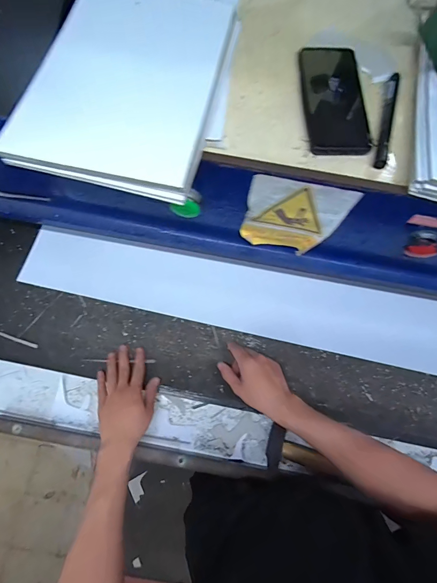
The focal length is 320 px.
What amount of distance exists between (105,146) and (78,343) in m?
0.395

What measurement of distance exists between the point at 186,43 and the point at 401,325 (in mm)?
741

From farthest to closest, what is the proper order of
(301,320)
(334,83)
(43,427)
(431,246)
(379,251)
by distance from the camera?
(301,320)
(334,83)
(43,427)
(379,251)
(431,246)

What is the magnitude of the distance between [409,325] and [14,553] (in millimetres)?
1749

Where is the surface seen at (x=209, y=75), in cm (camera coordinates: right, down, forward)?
(-1.1, -26.2, 38.9)

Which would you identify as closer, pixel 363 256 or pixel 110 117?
pixel 110 117

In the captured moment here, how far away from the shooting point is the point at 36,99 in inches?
14.16

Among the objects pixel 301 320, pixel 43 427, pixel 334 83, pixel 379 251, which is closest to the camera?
pixel 379 251

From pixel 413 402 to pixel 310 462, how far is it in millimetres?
230

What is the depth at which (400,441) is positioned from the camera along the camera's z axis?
0.590m

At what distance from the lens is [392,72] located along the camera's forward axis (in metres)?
0.412

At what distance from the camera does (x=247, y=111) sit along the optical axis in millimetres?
396

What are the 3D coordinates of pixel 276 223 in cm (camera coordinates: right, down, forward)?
(8.4, -10.0, 47.0)

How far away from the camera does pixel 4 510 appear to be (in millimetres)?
1361

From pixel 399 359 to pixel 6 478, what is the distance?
1.615 metres

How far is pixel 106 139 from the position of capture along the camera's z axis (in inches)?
14.36

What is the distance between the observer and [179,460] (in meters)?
0.569

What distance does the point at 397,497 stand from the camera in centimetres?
38.7

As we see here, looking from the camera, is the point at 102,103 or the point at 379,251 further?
the point at 379,251

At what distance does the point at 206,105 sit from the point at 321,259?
29.7 cm

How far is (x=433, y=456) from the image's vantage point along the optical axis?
0.604 m

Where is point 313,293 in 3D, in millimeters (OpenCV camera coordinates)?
(258, 5, 875)

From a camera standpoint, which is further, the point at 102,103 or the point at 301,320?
the point at 301,320
